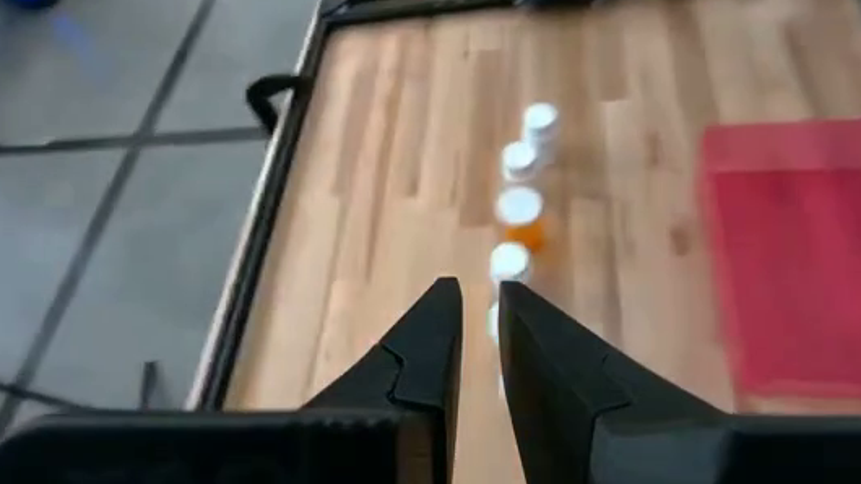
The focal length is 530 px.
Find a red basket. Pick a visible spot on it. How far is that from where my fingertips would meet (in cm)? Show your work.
Where the fingertips would meet: at (486, 309), depth ≈ 11.0 cm
Red basket: at (829, 195), depth ≈ 53.1 cm
Ahead = object depth - fingertip depth = 53.1 - 11.0 = 42.1 cm
Right of the fingertips ≈ 39.0 cm
Down from the fingertips ≈ -4.1 cm
Straight-line distance = sqrt(ahead^2 + right^2 + down^2) = sqrt(42.1^2 + 39.0^2 + (-4.1)^2) = 57.5 cm
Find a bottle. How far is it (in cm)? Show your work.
Pixel: (519, 205)
Opposite edges: (497, 220), (541, 220)
Size in the image = 541 - 497 = 44 px
True size ≈ 4.3 cm
Distance from the camera = focal length * true size / size in the image = 530 * 4.3 / 44 = 51.8 cm
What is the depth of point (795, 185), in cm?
54.5
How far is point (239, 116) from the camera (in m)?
2.15
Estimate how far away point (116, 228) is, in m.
1.96
